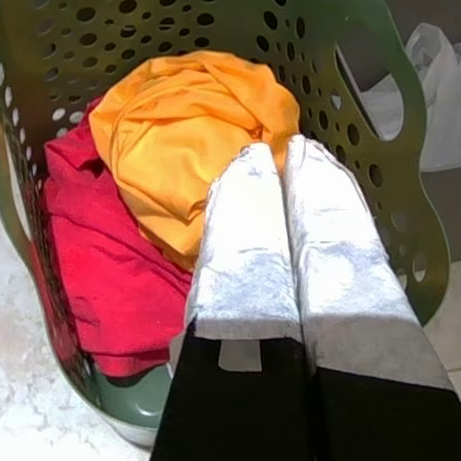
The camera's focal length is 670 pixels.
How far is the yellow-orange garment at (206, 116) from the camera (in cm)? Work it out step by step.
Physical size ~ 16.9 cm
Edge pixels: (127, 205), (255, 63)
Apparent size = sqrt((255 - 127)**2 + (205 - 63)**2) = 191 px
Depth = focal length * physical size / apparent size = 670 * 16.9 / 191 = 59.3 cm
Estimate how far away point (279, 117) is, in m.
0.57
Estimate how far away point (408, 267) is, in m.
0.51
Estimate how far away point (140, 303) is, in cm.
60.1
